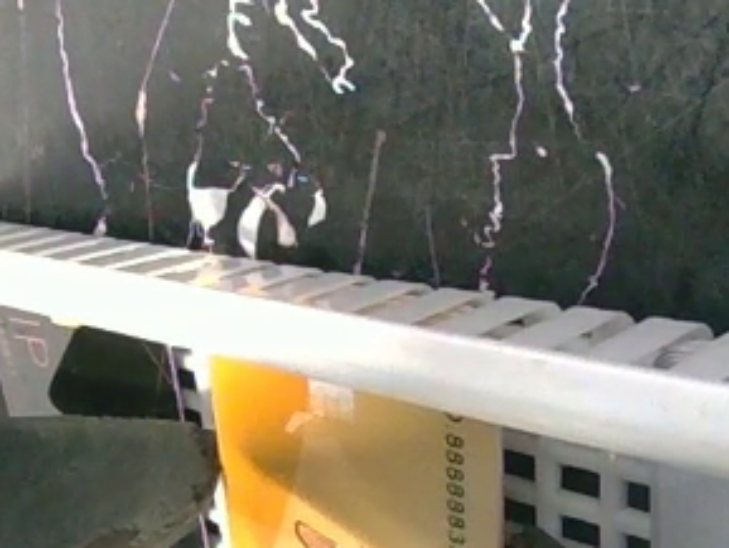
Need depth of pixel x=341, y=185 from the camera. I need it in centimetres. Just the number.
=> 15.7
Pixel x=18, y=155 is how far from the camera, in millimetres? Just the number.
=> 210
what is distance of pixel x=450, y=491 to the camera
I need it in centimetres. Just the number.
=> 13.4
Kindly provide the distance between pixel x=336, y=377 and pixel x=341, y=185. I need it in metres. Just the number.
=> 0.043
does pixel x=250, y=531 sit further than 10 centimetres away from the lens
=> yes
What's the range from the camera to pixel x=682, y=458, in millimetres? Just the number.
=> 97
